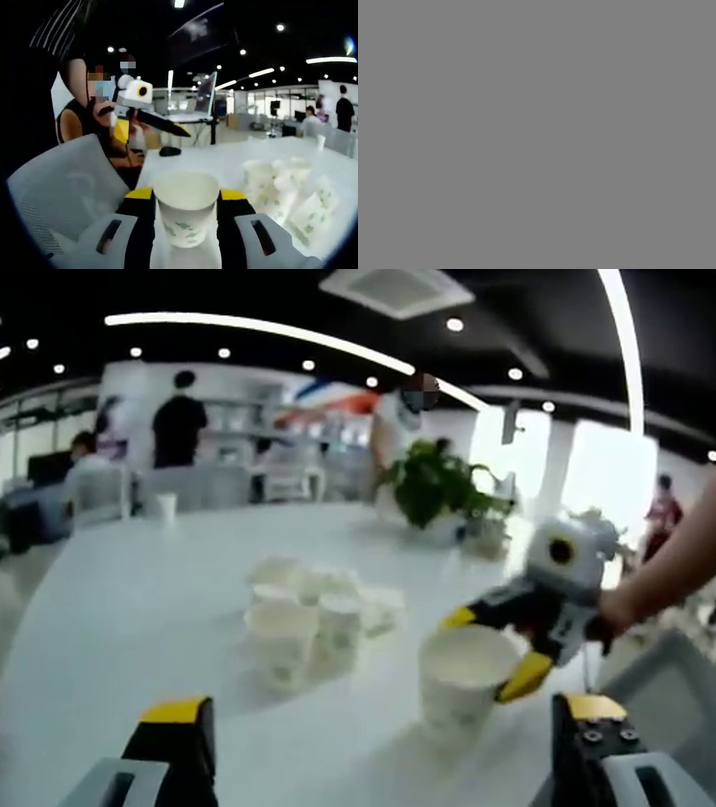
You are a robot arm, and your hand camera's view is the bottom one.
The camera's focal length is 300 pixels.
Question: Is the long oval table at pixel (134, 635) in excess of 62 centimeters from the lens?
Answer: no

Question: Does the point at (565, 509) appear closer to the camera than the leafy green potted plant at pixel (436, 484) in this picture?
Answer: no

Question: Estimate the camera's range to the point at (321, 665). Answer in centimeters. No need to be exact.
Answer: 32

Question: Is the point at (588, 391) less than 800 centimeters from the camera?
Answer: yes

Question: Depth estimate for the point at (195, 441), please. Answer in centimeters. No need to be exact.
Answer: 211

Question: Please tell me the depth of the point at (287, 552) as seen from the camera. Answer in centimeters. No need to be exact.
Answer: 69

